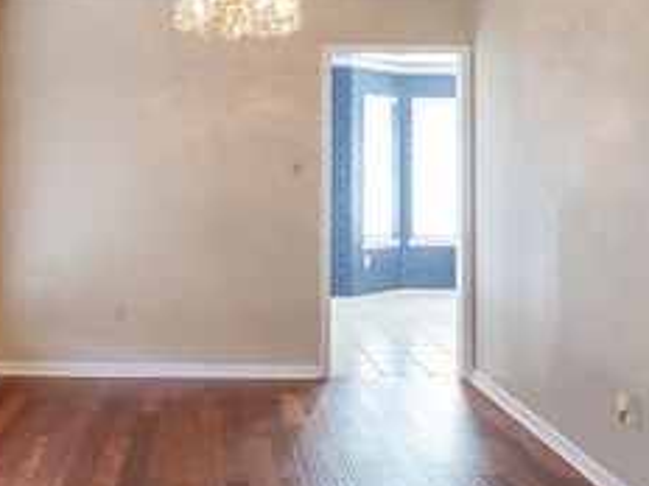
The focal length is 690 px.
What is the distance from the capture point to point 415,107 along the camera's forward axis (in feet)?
27.4

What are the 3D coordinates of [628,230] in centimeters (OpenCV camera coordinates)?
(117, -7, 297)

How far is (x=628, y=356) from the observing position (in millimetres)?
3015

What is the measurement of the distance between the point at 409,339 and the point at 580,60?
10.5 ft

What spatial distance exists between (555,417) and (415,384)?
1.14m

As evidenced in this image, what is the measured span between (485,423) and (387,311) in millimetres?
3328

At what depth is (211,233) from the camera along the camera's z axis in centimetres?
443

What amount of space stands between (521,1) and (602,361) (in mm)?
1916

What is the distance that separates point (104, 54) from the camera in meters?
4.19

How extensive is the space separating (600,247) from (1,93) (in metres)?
3.50

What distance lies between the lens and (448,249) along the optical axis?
8716 millimetres

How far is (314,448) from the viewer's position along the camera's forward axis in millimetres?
3464

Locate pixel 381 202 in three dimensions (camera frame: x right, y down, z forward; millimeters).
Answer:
(600, -529, 8413)

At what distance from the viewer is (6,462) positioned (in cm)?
306

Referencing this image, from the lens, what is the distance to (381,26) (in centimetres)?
444

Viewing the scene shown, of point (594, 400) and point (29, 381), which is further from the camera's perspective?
point (29, 381)

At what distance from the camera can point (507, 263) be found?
4107 mm

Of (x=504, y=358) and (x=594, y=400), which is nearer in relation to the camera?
(x=594, y=400)

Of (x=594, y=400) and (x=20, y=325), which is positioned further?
(x=20, y=325)

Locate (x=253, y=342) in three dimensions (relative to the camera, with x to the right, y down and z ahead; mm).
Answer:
(-503, 619, 4541)

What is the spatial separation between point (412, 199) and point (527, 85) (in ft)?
15.7
